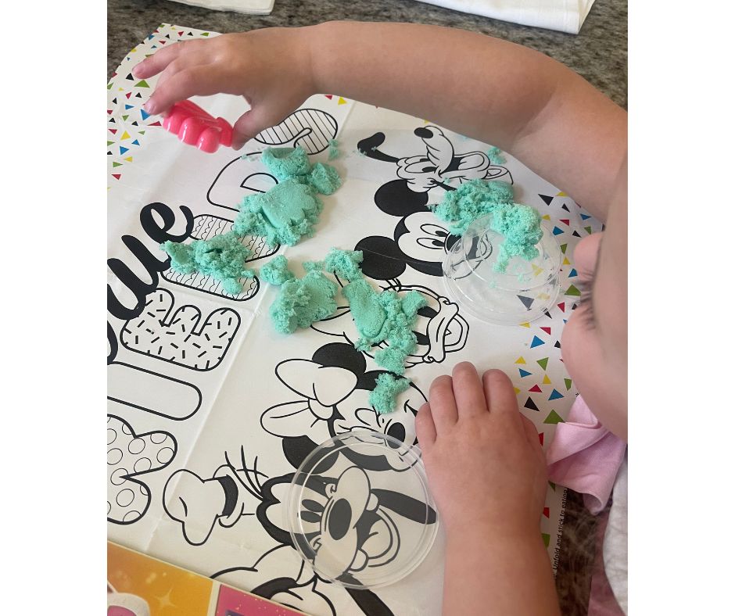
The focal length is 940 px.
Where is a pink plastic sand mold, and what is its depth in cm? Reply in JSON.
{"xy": [198, 127], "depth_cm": 50.2}
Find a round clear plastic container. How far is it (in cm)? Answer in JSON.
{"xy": [362, 510], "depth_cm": 43.9}
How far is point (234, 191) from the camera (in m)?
0.53
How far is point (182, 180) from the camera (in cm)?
53.3
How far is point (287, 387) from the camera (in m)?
0.47
